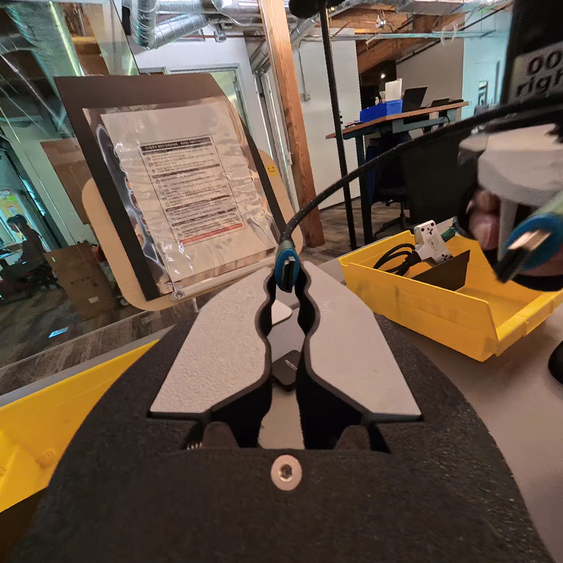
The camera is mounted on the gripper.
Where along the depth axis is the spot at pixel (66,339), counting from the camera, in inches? Approximately 100.9 inches
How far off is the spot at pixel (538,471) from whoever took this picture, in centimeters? Approximately 22.9 centimeters
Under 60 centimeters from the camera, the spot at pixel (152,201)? Yes
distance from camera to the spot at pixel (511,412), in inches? Approximately 11.1 inches
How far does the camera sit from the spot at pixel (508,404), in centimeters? Approximately 29.1 centimeters
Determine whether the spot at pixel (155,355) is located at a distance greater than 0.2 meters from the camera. No
